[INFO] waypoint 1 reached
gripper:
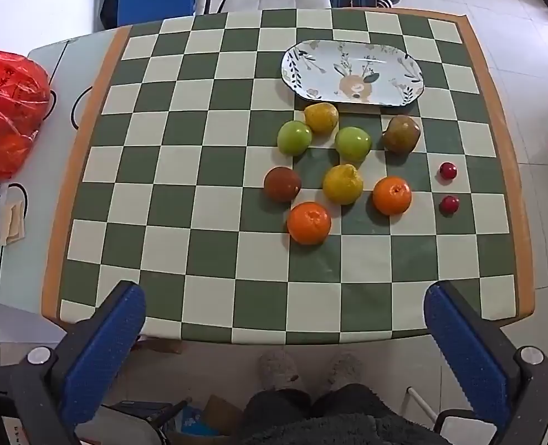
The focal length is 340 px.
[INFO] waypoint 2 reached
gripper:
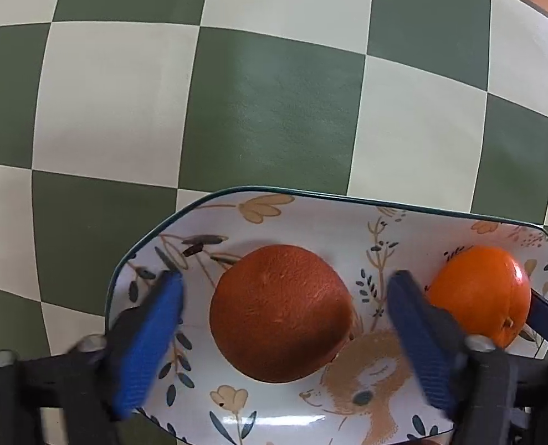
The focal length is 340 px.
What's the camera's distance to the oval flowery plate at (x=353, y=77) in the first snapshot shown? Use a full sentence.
The distance from the camera to the oval flowery plate at (x=353, y=77) in the first snapshot shown comes out to 59.6 cm.
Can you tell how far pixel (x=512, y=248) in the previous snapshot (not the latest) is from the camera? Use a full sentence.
Pixel (x=512, y=248) in the previous snapshot (not the latest) lies at roughly 49.5 cm from the camera.
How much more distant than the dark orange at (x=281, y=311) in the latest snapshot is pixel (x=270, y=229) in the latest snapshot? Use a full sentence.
Along the optical axis, pixel (x=270, y=229) in the latest snapshot is offset behind the dark orange at (x=281, y=311) in the latest snapshot by 3.7 cm.
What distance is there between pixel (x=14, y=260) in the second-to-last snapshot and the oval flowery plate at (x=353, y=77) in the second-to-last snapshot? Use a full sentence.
As the crow flies, pixel (x=14, y=260) in the second-to-last snapshot to the oval flowery plate at (x=353, y=77) in the second-to-last snapshot is 77.3 cm.
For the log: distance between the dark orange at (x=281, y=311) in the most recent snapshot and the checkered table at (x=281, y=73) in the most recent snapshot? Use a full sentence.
Going straight from the dark orange at (x=281, y=311) in the most recent snapshot to the checkered table at (x=281, y=73) in the most recent snapshot covers 10.2 cm.
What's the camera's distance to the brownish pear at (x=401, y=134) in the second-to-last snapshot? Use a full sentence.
From where the picture was taken, the brownish pear at (x=401, y=134) in the second-to-last snapshot is about 50.5 cm away.
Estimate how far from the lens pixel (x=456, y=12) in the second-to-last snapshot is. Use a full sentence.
Pixel (x=456, y=12) in the second-to-last snapshot sits 157.9 cm from the camera.
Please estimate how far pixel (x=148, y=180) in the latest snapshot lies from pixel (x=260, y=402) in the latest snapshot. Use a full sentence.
A straight line from pixel (x=148, y=180) in the latest snapshot to pixel (x=260, y=402) in the latest snapshot would be 13.8 cm long.
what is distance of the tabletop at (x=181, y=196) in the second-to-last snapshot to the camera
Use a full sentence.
The estimated depth of the tabletop at (x=181, y=196) in the second-to-last snapshot from the camera is 55.7 cm.
